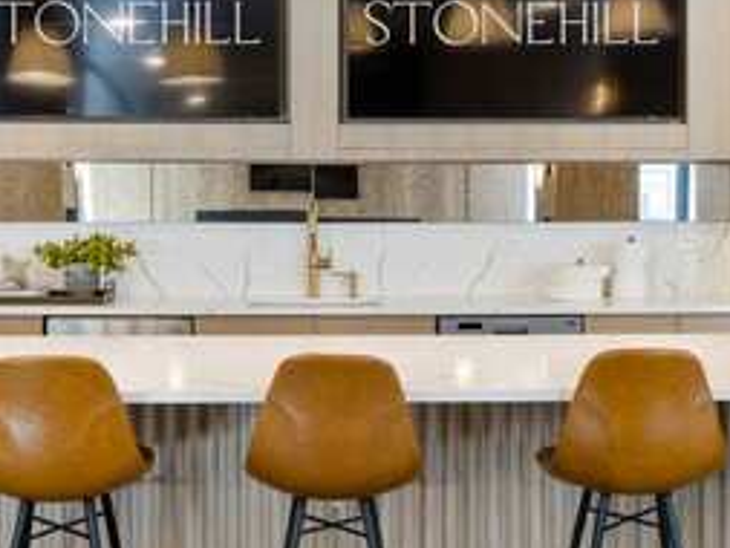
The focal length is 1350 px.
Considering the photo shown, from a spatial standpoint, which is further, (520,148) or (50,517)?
(520,148)

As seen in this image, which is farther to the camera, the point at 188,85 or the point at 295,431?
the point at 188,85

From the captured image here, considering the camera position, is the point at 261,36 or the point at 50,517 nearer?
the point at 50,517

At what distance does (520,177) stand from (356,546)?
244 centimetres

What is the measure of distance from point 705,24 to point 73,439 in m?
3.56

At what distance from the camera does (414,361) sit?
11.7 ft

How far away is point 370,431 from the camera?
3.09 meters

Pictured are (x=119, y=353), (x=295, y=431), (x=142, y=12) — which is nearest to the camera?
(x=295, y=431)

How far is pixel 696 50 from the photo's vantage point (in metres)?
5.58

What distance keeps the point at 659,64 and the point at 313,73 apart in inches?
56.7

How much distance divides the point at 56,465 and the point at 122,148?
268 centimetres

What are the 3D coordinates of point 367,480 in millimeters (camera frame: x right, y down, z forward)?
(6, 467, 3105)

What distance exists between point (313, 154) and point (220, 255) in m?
0.61

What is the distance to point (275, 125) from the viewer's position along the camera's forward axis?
5556 millimetres

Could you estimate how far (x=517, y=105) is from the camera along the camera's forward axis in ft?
18.4

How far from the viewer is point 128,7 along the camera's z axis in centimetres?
551

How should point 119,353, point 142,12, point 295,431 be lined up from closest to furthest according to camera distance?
point 295,431 → point 119,353 → point 142,12

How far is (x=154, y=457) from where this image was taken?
341 cm

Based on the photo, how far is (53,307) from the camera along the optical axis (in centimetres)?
522

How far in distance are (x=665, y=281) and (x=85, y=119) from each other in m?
2.55

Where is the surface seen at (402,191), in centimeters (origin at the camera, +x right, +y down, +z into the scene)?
(16, -35, 574)

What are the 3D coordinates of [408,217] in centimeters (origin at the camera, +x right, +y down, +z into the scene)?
(18, -24, 576)

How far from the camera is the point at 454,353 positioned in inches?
147
